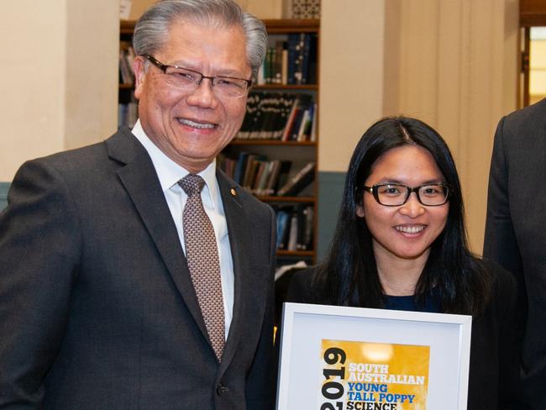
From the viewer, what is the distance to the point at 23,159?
3.78m

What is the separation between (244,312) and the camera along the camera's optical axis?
2037mm

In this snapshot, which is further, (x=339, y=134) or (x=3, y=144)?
(x=339, y=134)

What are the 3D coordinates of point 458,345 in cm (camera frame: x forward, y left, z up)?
(201, -44, -33)

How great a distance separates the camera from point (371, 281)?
2.28m

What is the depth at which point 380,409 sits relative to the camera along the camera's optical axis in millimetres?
2004

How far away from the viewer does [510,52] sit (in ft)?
24.4

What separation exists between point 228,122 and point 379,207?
456 mm

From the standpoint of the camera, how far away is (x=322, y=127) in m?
6.85

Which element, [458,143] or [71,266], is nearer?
[71,266]

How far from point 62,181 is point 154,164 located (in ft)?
0.88

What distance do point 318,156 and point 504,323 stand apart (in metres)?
4.77

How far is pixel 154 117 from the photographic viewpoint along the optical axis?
203 centimetres

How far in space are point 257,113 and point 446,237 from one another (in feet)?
19.4

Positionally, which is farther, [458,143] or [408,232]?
[458,143]

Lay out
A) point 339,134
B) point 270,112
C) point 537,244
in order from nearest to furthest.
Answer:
1. point 537,244
2. point 339,134
3. point 270,112

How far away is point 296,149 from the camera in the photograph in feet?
27.1

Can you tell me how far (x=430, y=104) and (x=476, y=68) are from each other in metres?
0.49

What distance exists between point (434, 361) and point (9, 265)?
3.27 ft

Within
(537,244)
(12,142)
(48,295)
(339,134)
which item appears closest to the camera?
(48,295)

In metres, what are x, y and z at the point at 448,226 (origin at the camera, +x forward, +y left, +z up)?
(2.32, -0.48, -0.06)

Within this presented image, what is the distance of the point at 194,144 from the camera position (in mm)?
2004

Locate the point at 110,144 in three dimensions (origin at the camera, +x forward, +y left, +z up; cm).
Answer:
(201, 38, 14)
